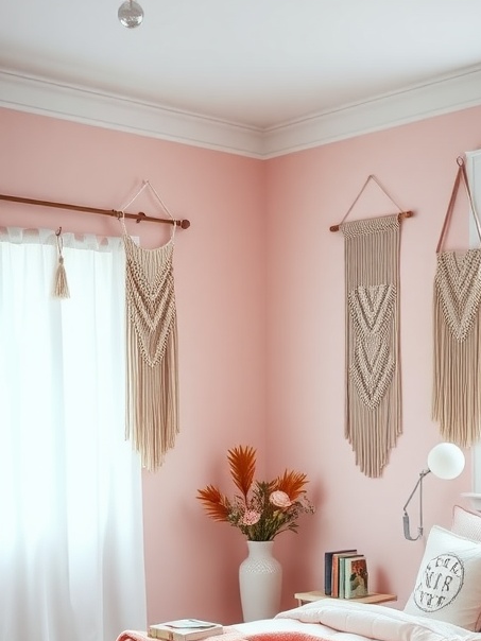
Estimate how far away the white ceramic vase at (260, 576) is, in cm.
521.9
